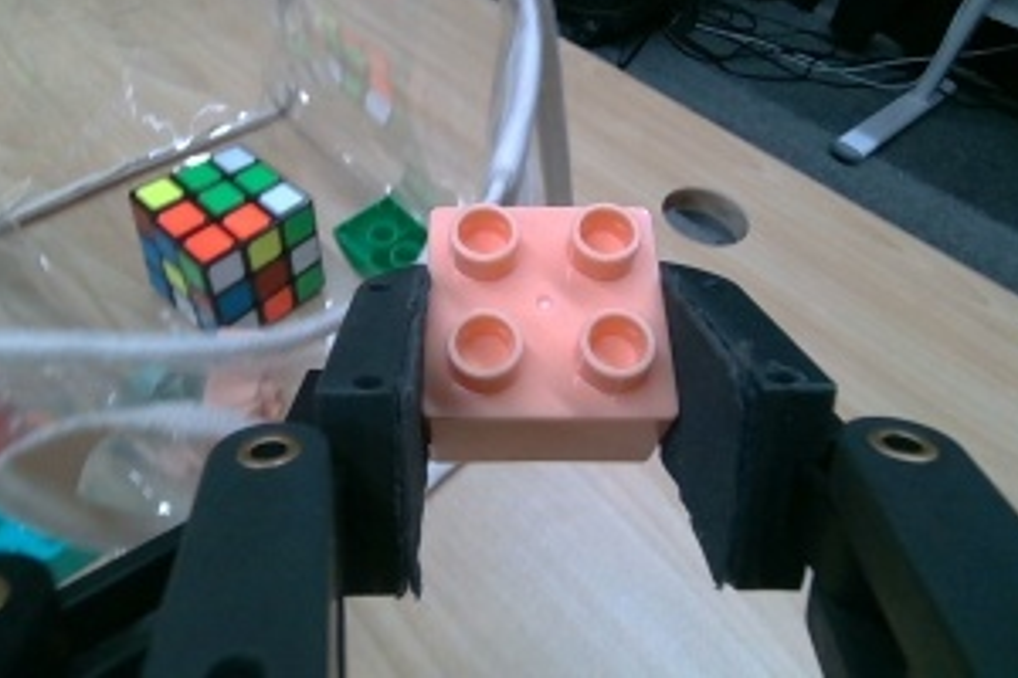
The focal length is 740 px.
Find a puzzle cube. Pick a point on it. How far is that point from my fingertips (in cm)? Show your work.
Where the fingertips would meet: pixel (539, 328), depth ≈ 11.2 cm
Puzzle cube: pixel (225, 218), depth ≈ 29.8 cm
Ahead = object depth − fingertip depth = 29.8 − 11.2 = 18.6 cm
Right of the fingertips ≈ -11.1 cm
Down from the fingertips ≈ -3.1 cm
Total distance = √(ahead² + right² + down²) = √(18.6² + (-11.1)² + (-3.1)²) = 21.9 cm
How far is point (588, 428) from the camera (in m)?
0.091
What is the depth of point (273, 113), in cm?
43.6
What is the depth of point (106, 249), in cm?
35.6
